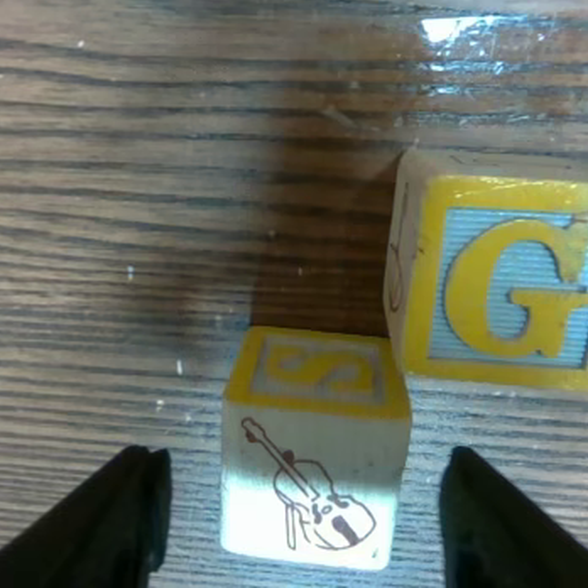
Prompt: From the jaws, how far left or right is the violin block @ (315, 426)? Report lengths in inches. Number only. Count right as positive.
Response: +0.2

